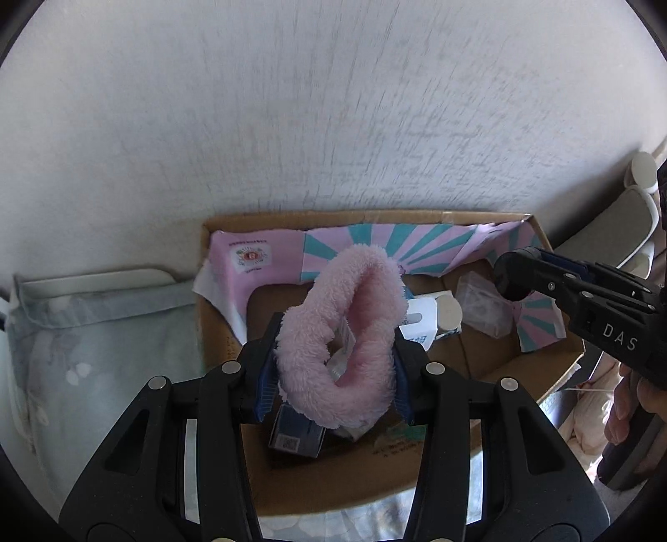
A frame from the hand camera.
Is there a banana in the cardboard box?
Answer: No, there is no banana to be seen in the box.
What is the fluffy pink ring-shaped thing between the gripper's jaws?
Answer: It looks like a soft, fluffy fabric headband.
How far does the white carton near (421, 329) lie from the point of view of this shot? (Unit: centimetres) Reply in plain English.
Answer: It's roughly 16.2 cm from the lens.
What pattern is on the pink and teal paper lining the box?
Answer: Teal and pink rays, like a sunburst
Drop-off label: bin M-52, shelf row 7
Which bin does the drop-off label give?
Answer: Bin M-52
Depth estimate for the point at (256, 304), please. (Unit: centimetres) Reply in plain English.
Answer: 22.4 cm or so.
